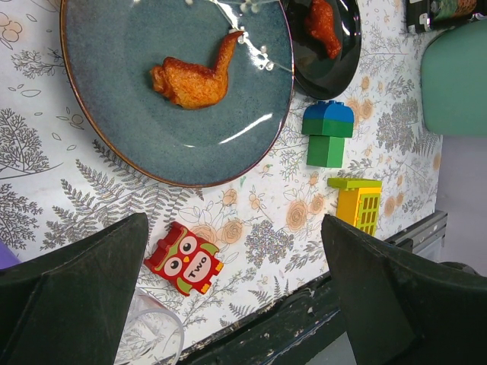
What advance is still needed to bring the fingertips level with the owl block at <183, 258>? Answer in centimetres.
4.1 centimetres.

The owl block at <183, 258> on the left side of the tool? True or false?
True.

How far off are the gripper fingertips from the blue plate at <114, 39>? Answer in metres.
0.166 metres.

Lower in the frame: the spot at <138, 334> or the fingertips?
The spot at <138, 334>.

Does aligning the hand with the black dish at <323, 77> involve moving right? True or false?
True.

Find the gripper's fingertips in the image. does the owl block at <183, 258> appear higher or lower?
Lower.

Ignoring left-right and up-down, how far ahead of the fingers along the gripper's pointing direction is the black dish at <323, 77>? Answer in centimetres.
25.6 centimetres.

